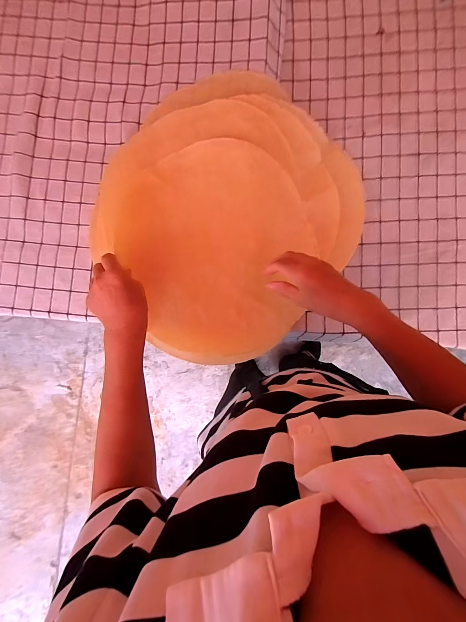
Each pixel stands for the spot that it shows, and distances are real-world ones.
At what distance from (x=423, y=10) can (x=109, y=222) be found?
2.367ft

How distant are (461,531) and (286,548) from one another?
3.27 inches

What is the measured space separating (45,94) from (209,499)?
0.737 m

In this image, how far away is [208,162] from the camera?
47.4 centimetres

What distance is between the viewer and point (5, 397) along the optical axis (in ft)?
4.204

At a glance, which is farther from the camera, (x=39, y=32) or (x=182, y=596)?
(x=39, y=32)

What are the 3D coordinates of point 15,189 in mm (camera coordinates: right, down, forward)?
(-408, -228, 529)

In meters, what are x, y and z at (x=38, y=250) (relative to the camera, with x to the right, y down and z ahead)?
(-0.358, -0.112, 0.521)

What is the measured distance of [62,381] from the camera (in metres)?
1.314

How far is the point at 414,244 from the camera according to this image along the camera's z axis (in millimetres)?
528

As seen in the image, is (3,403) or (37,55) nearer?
(37,55)

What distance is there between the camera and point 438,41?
1.773ft

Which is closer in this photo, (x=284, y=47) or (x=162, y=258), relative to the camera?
(x=162, y=258)

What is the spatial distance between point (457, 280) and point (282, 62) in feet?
1.756

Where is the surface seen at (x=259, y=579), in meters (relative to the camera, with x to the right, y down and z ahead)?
(0.012, 0.125, 0.132)

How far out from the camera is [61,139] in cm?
54.1

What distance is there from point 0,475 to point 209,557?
5.269ft

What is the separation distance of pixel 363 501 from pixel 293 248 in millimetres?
402

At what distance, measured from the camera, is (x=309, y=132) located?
51.7 centimetres

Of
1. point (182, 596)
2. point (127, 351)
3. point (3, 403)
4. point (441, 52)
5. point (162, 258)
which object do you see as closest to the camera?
point (182, 596)

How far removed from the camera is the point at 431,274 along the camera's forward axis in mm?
523

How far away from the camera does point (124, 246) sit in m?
0.467

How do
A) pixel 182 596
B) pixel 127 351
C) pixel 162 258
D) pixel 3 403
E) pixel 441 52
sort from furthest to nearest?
pixel 3 403 → pixel 441 52 → pixel 162 258 → pixel 127 351 → pixel 182 596
